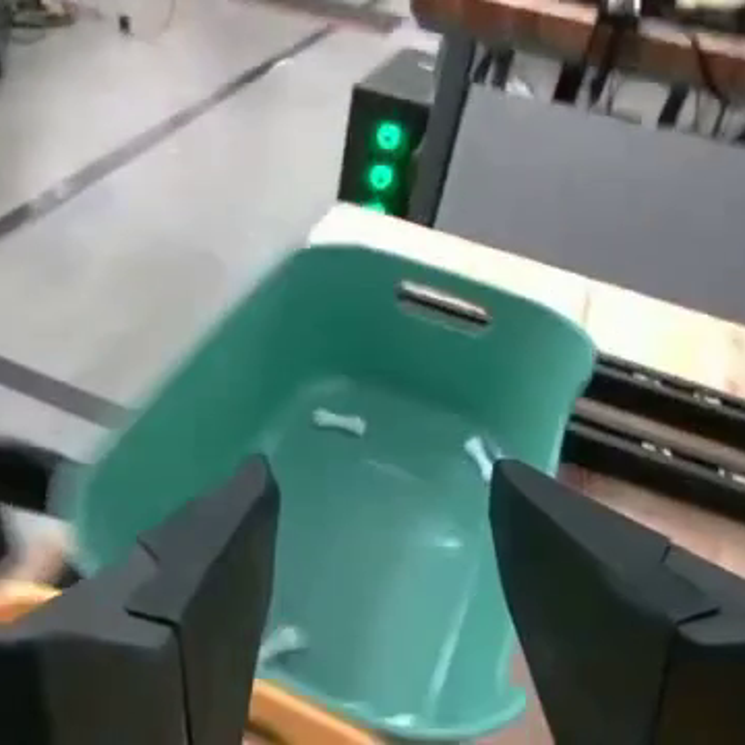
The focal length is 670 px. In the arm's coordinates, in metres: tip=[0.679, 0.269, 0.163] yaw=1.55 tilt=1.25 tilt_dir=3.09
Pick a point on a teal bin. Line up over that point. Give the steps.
Teal bin: at (348, 477)
Where the gripper would land: (347, 712)
Gap right in the picture ≈ 0.009 m
Gap up in the picture ≈ 0.138 m
Picture right, in the arm's axes = (cos(yaw), sin(yaw)) = (cos(1.55), sin(1.55)) = (0.021, 1.000)
Picture up, in the arm's axes = (-sin(yaw), cos(yaw)) = (-1.000, 0.021)
Move = gap right × picture right + gap up × picture up = 0.009 × (0.021, 1.000) + 0.138 × (-1.000, 0.021) = (-0.138, 0.012) m
Target = tip + move = (0.679, 0.269) + (-0.138, 0.012) = (0.541, 0.281) m
Length of the move = √((-0.138)² + 0.012²) = 0.139 m
Lined up to begin with (within 0.02 m)? 0.139 ≥ 0.02, so no
